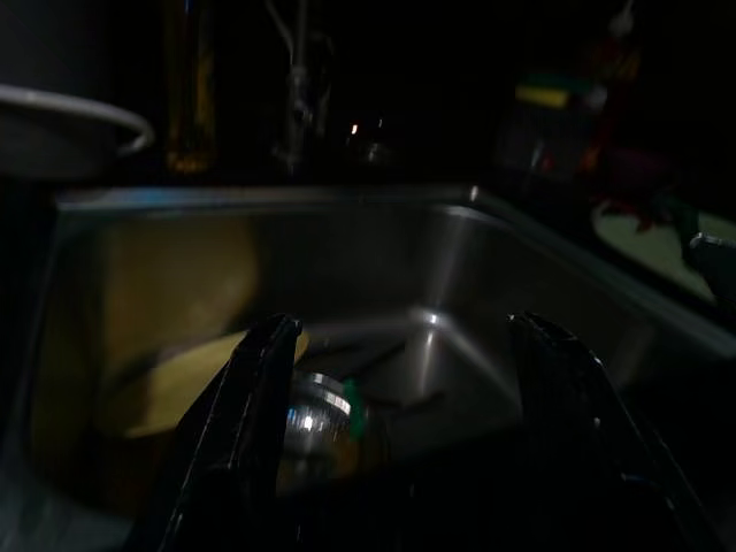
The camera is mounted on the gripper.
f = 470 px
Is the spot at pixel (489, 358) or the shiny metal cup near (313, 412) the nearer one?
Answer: shiny metal cup near (313, 412)
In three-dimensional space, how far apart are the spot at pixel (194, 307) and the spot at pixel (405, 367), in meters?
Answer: 0.263
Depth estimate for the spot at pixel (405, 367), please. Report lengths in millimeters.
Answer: 594
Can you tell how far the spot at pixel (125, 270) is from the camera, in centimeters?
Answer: 43.7
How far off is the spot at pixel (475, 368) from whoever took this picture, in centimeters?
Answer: 58.9
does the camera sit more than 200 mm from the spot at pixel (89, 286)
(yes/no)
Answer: Yes
